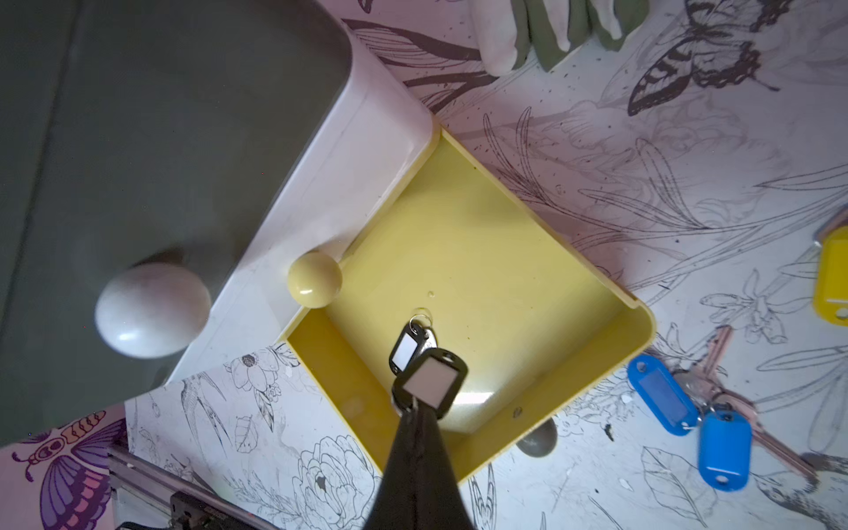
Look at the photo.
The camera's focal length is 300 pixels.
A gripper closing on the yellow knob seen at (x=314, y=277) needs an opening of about 28 millimeters.
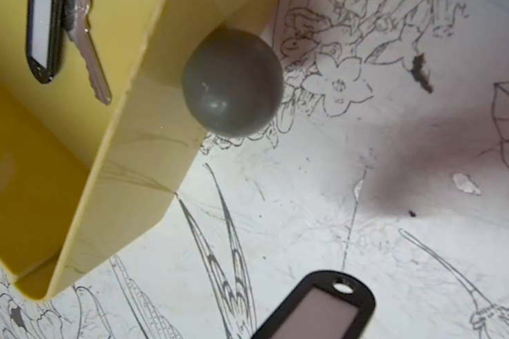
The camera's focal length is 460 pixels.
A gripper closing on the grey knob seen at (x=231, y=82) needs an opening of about 27 millimeters.
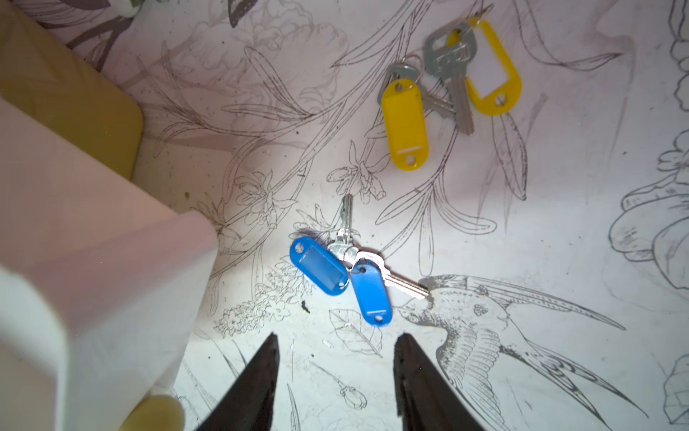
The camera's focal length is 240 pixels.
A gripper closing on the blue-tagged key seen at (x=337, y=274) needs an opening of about 24 millimeters.
